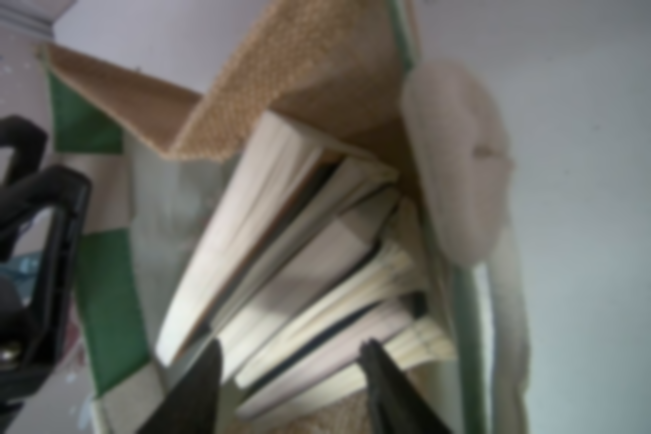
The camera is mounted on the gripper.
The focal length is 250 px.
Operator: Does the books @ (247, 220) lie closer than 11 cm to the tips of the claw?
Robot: Yep
